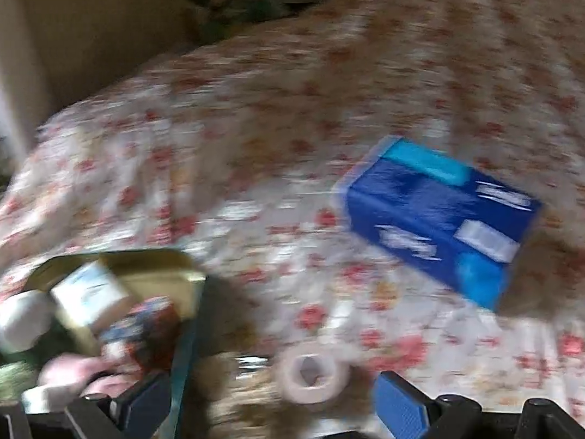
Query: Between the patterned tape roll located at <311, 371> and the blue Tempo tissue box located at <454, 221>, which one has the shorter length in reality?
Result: the patterned tape roll
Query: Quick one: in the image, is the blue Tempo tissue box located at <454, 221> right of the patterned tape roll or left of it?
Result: right
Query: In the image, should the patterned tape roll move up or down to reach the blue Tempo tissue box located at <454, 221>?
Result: up
